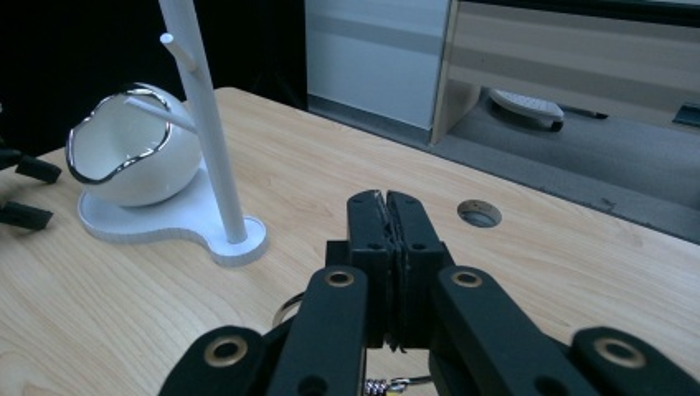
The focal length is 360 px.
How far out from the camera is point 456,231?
0.391m

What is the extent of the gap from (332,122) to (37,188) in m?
0.408

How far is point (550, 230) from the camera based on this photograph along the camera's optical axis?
39.4cm

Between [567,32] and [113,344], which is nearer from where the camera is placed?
[113,344]

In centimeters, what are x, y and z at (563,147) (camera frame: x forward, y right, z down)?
(172.5, 103.6, -24.2)

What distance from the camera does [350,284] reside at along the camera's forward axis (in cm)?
6.9

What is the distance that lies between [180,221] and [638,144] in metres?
2.126

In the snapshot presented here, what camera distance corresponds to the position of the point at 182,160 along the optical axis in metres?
0.377

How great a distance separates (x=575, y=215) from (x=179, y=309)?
43.1cm

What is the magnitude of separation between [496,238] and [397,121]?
1.462m

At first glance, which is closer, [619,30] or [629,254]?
[629,254]

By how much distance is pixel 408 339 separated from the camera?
8.2 cm

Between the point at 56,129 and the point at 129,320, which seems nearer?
the point at 129,320

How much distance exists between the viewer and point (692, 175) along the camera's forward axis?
1.546 m

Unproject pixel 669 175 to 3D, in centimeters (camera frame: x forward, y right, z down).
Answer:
(154.4, 138.7, -9.5)

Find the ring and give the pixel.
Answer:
[289,307]

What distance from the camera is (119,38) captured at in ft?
4.601

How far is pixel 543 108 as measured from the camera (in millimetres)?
1807
